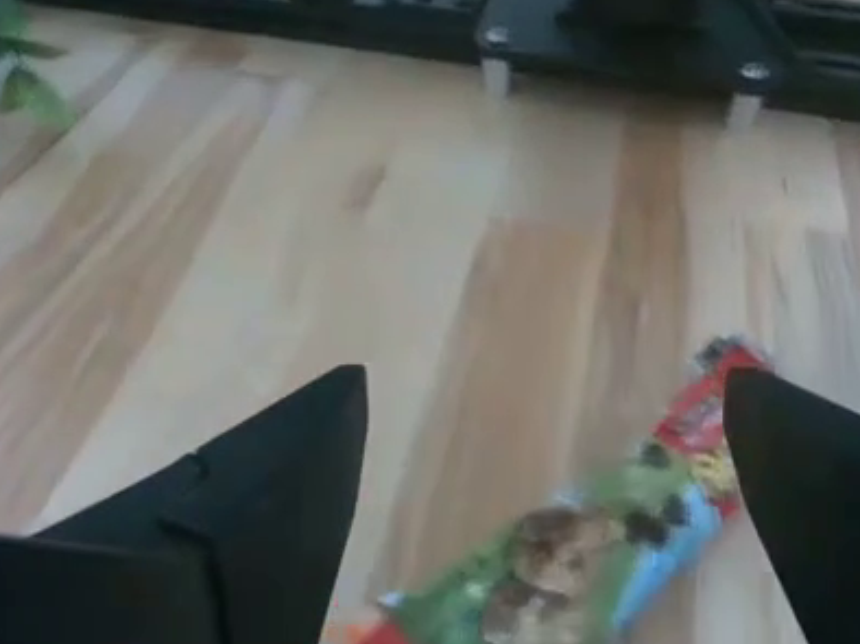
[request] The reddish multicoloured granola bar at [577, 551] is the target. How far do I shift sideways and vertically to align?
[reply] right: 0.011 m, down: 0.055 m
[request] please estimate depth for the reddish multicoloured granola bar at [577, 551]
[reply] roughly 0.154 m
